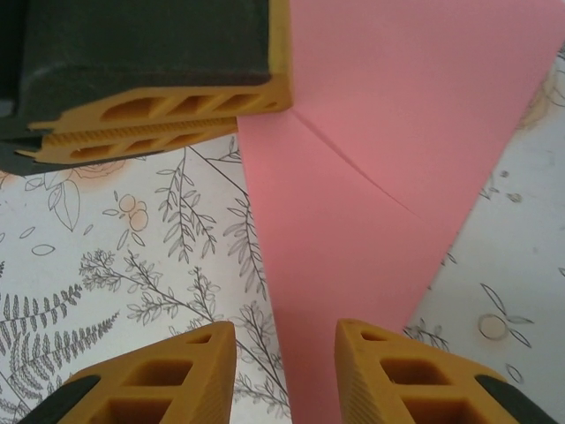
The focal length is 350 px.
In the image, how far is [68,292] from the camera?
15.1cm

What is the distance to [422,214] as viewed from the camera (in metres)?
0.13

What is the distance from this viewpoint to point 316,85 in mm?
136

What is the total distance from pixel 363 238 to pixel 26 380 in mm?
152

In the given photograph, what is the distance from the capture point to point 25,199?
0.17 metres

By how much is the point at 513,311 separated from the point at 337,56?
0.11m

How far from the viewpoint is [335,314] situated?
0.12 meters

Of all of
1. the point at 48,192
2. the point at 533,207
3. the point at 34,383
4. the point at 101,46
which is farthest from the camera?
the point at 48,192

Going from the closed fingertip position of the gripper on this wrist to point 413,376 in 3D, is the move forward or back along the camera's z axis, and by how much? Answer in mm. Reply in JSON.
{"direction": "back", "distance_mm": 20}

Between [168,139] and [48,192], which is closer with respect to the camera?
[168,139]

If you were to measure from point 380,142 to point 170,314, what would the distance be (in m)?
0.11

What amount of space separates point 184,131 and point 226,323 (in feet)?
0.16

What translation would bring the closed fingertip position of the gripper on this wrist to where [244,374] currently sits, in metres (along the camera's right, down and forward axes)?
(-0.015, 0.026, 0.034)

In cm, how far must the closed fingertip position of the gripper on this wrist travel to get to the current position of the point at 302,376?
3.9

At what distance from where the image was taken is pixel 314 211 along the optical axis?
13.0 centimetres

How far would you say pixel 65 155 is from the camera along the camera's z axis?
0.238ft

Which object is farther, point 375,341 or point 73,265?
point 73,265

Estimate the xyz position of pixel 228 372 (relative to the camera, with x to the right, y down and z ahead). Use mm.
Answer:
(-13, 39, 85)

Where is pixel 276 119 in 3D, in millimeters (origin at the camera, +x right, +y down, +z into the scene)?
(-3, -35, 135)

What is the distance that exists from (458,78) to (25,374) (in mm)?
214

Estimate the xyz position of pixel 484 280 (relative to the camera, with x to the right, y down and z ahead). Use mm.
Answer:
(68, 24, 117)

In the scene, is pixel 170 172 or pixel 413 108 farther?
pixel 170 172

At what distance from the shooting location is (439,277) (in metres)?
0.12

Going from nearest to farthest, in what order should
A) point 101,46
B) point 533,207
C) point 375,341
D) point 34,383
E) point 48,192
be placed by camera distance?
point 101,46 < point 375,341 < point 533,207 < point 34,383 < point 48,192

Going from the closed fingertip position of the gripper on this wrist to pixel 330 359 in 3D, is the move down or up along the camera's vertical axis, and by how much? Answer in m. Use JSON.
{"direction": "down", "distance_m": 0.018}

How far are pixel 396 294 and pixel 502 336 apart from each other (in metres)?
0.04

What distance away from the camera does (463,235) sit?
122 millimetres
